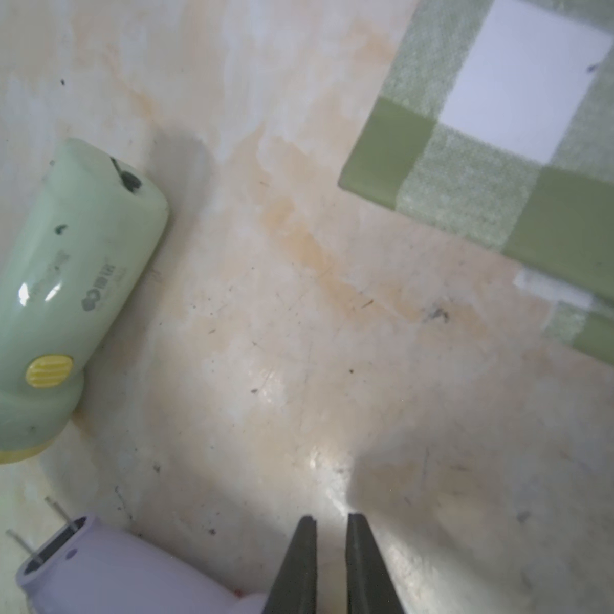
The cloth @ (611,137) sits 10 centimeters from the gripper's fingertips.
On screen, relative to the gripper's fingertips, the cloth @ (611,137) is higher.
